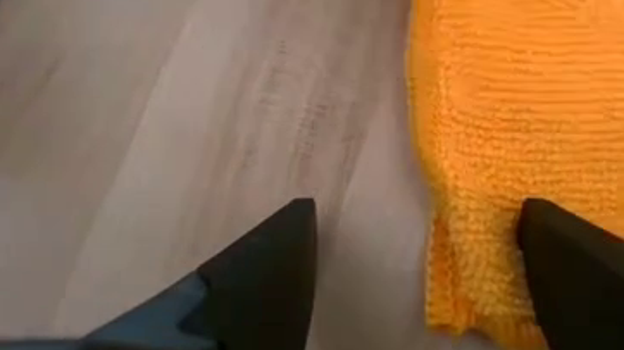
Query: From where this photo was taken, how far away is the spot at pixel (x=542, y=328)? Measure in millimeters. Just the number.
Result: 92
Query: How far from the camera would you say the spot at pixel (x=443, y=35) is? Measure in millimeters. Just the number.
Result: 111
Query: From this vantage point, how far off is the spot at pixel (x=490, y=21)? Measure in millimeters. Just the number.
Result: 111
Query: 70 mm — is the spot at pixel (x=302, y=6) closer than that to the camera? Write 1 for yes and 0 for no.
Result: 0
Query: How much is the distance from the spot at pixel (x=261, y=50) to the spot at pixel (x=490, y=21)? Measure in millimeters. Just the number.
Result: 49
